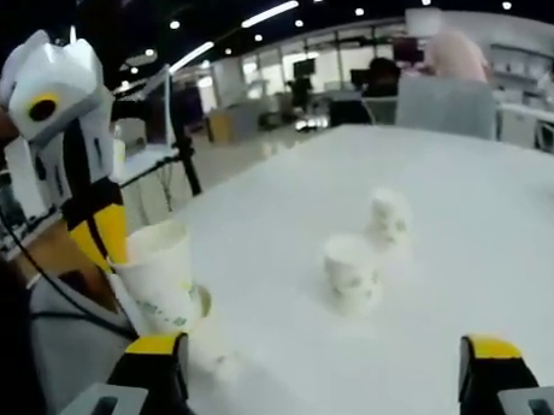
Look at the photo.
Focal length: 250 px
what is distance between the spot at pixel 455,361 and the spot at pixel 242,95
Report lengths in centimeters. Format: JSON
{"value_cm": 616.4}
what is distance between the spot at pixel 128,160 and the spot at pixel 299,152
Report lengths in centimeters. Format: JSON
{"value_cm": 65.2}
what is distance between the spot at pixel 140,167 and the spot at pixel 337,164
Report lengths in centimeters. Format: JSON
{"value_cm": 58.1}
